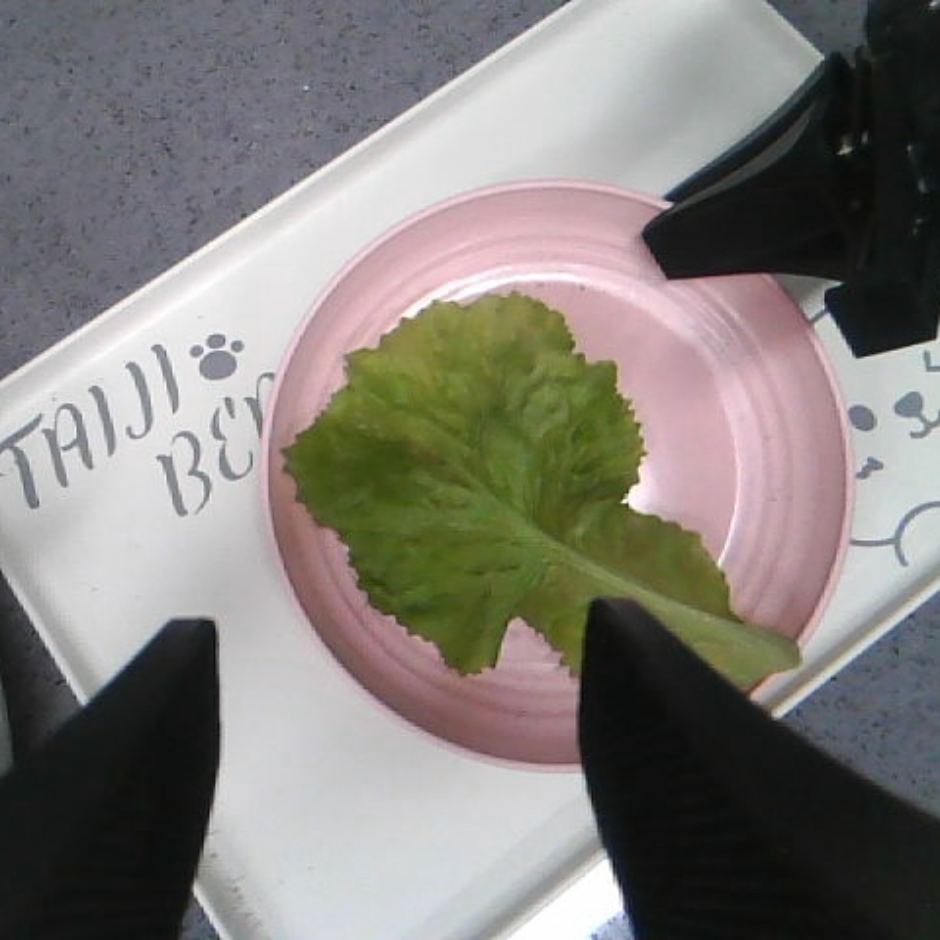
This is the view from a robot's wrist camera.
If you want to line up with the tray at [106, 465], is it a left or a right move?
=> Easy: left.
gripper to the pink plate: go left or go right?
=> Pretty sure it's right.
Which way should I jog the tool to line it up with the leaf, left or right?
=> Right, no doubt.
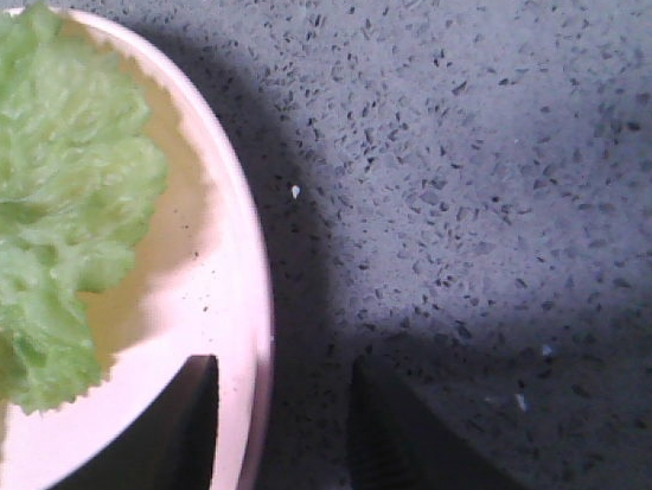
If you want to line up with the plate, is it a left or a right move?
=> Easy: left.
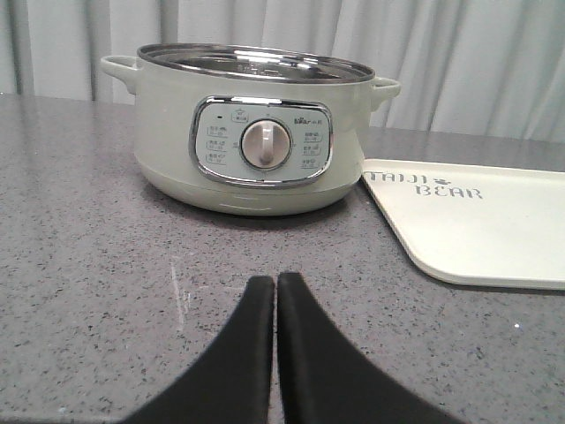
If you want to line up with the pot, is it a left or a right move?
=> Easy: left.
